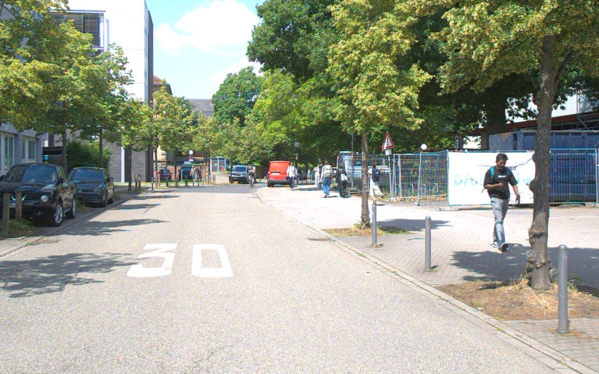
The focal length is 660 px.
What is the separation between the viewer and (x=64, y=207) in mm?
17314

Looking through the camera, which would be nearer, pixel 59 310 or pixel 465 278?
pixel 59 310

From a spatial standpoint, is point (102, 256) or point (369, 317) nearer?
point (369, 317)

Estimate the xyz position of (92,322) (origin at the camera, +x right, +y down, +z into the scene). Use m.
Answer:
(-2.02, 1.26, 6.37)

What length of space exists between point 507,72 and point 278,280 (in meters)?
4.01

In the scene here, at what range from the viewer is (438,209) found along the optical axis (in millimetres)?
23131

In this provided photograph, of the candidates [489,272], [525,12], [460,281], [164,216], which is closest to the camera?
[525,12]

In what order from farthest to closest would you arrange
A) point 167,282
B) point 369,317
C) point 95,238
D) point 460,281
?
point 95,238
point 460,281
point 167,282
point 369,317

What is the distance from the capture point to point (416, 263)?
35.5 feet

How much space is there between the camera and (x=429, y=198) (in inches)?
1151

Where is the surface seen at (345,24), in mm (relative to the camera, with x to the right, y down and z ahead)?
(1063, -3582, 15164)

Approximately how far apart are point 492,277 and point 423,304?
216cm

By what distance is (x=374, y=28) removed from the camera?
14232 mm

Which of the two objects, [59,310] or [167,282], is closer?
[59,310]

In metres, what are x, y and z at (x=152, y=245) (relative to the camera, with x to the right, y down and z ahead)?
(-2.87, 1.08, 12.73)

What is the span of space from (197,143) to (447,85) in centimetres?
5586

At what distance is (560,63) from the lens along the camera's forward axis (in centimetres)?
743

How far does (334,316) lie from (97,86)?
739 inches

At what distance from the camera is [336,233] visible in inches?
609

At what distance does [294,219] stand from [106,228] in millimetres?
5779

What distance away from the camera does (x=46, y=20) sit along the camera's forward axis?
1481 cm

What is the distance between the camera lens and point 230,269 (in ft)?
32.4

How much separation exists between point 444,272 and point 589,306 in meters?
2.78
